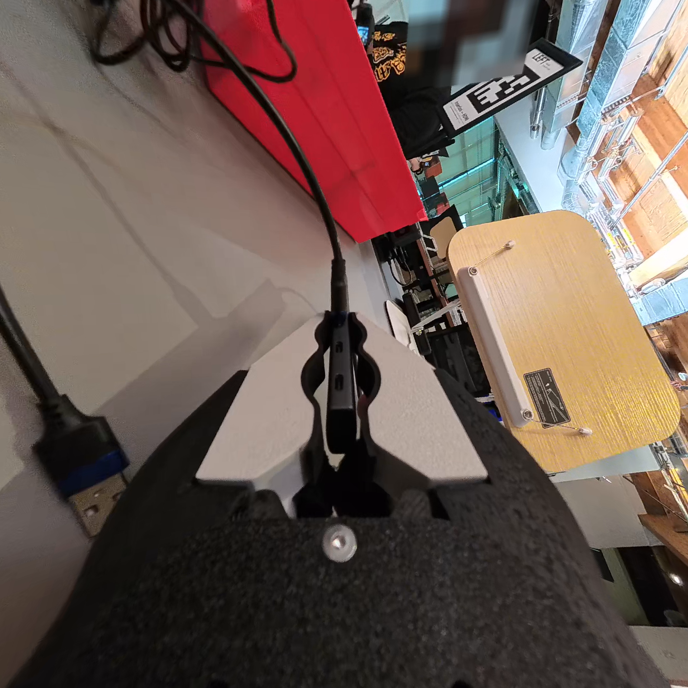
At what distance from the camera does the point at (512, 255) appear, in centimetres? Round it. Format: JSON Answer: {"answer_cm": 41}
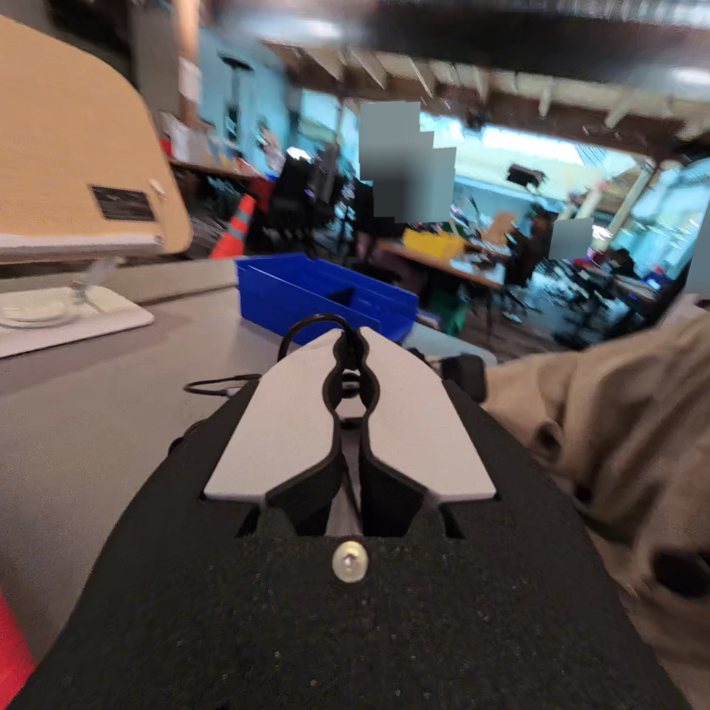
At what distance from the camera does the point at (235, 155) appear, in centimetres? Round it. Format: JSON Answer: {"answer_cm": 270}
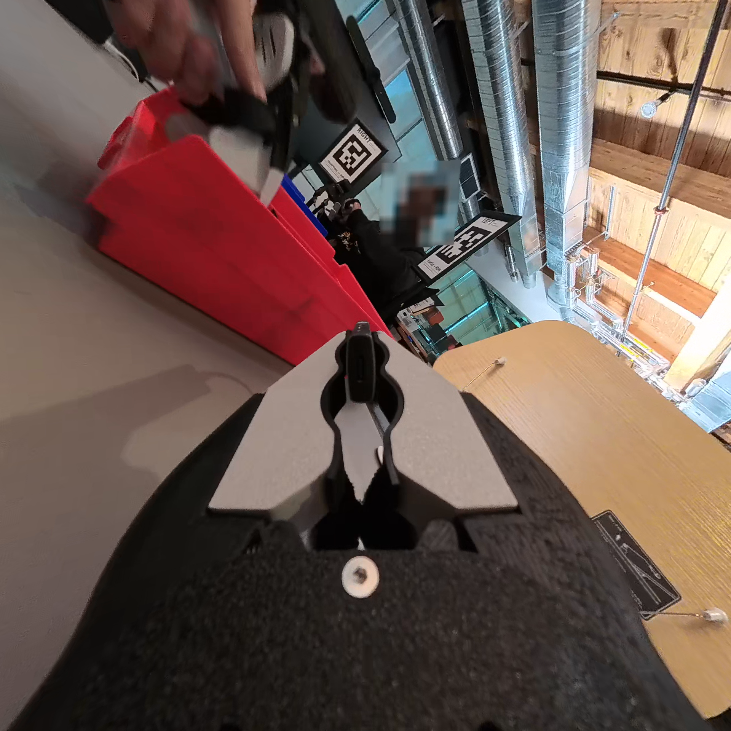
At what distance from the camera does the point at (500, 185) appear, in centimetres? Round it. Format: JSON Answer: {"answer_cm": 407}
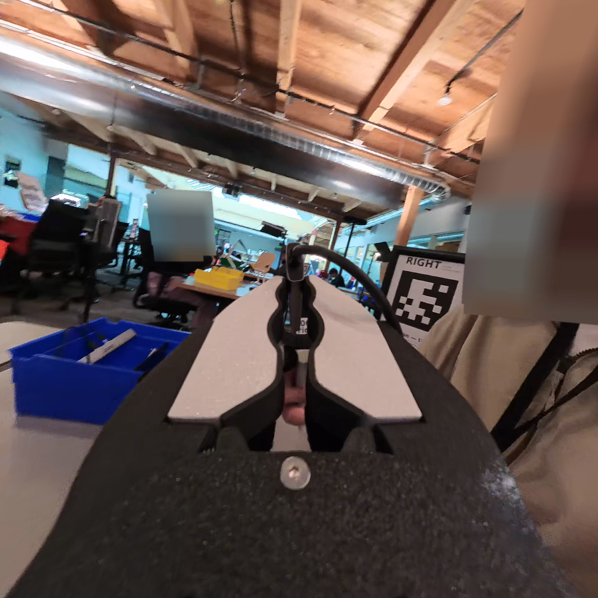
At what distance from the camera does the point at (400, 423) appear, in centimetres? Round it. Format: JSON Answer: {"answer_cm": 6}
